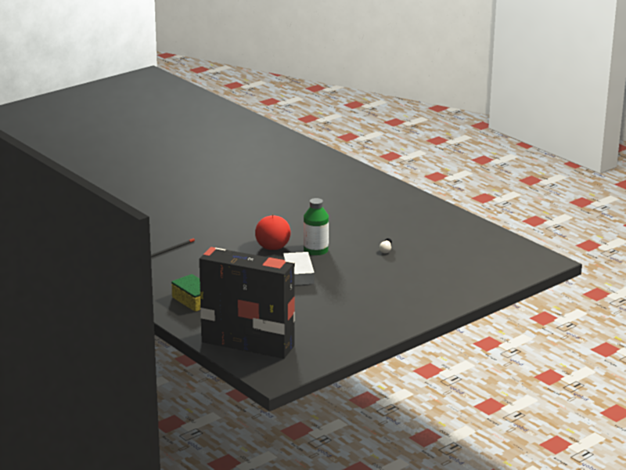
From the camera, how far is the sponge located at x=187, y=291 (meters)? Roughly is fine.

3.3

How much is the distance from the bottle located at x=316, y=229 to the point at x=241, y=248 (meters)? Roughly is fine.

0.2

How distant is the sponge located at x=187, y=291 from the block located at x=301, y=267 (meters)? Roughly is fine.

0.3

How far is the block located at x=301, y=267 from me, looking through this camera (meters)? Roughly is fine.

3.5

Does the point at x=241, y=248 appear closer to the camera than the point at x=104, y=322 in this picture?

no

